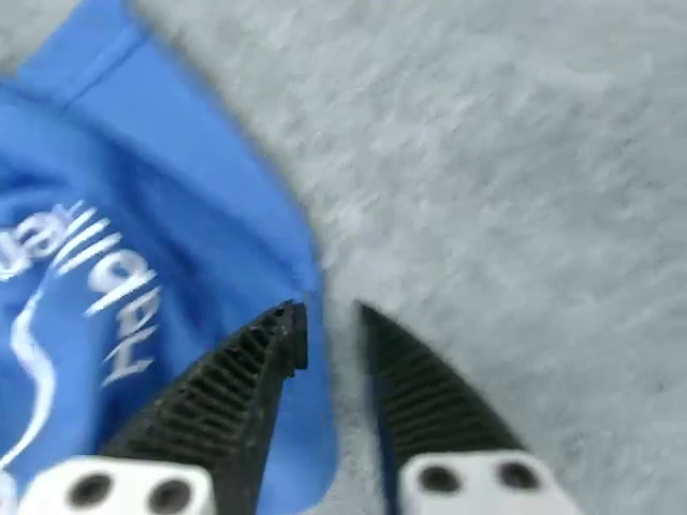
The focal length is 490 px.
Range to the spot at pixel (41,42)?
It's roughly 164 millimeters from the lens.
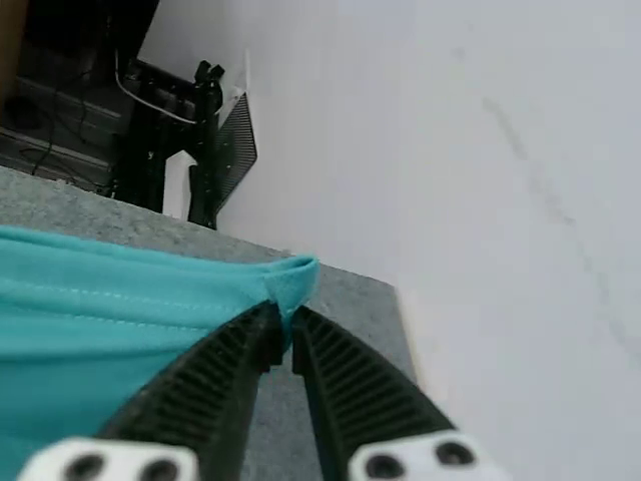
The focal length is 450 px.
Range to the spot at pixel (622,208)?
It's roughly 350 millimeters from the lens.
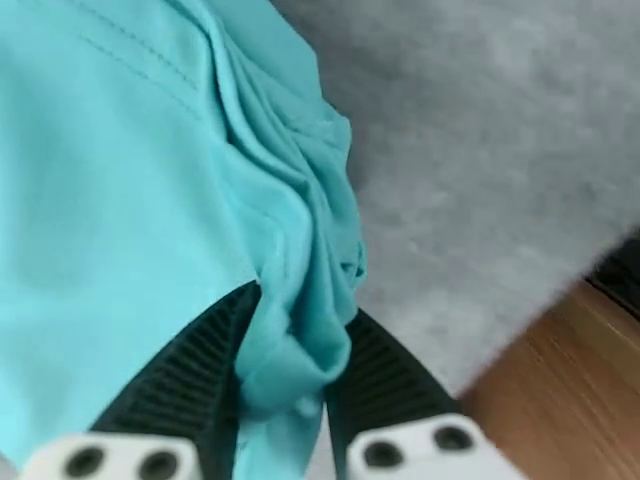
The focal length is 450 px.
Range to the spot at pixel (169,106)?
It's roughly 113 millimeters from the lens.
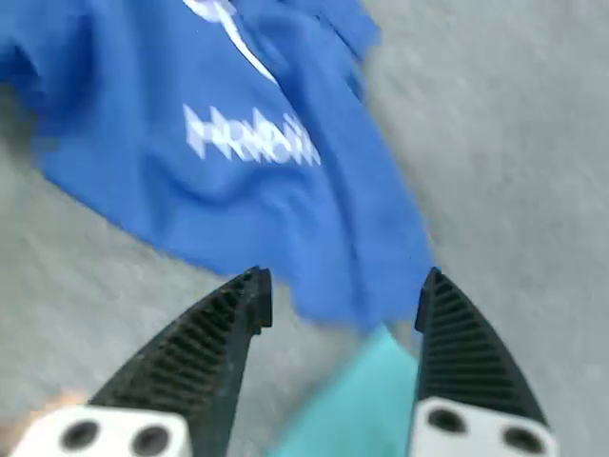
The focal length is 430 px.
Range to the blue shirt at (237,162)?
It's roughly 254 millimeters from the lens.
